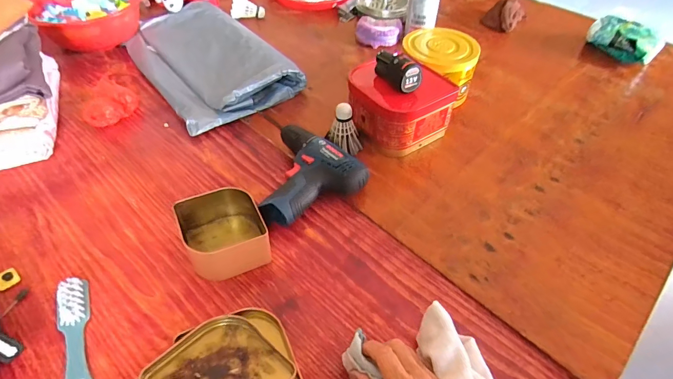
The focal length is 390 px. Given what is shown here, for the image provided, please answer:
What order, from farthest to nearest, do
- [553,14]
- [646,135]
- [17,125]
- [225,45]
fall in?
[553,14]
[225,45]
[646,135]
[17,125]

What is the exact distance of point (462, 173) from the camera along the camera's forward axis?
0.62m

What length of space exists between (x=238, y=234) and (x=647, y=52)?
871mm

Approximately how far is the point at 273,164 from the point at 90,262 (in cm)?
28.6

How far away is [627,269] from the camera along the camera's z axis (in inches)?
20.12

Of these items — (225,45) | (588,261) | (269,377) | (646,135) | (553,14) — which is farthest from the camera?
(553,14)

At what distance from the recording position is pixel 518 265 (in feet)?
1.68

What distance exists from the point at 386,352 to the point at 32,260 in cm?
46.4

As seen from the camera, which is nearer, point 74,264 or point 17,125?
point 74,264

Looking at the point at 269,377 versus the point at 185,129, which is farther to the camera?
the point at 185,129

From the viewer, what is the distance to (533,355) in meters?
0.44

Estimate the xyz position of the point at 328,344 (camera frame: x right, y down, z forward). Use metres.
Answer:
(-0.010, 0.176, 0.441)

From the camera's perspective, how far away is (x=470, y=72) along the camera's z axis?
0.69 m

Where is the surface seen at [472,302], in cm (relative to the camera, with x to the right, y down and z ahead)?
(16.8, 14.0, 47.8)

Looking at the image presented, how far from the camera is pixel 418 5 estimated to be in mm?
827

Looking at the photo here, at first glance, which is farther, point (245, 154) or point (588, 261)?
point (245, 154)

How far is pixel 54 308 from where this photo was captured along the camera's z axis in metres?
0.46

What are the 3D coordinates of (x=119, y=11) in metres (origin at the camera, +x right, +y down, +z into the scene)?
(-0.466, -0.382, 0.831)

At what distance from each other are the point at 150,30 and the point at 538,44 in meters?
0.89

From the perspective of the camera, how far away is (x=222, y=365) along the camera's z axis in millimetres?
353

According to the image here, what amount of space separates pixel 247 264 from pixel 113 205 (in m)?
0.24

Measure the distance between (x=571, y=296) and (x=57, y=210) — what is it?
0.71m

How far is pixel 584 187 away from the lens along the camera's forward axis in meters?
0.60
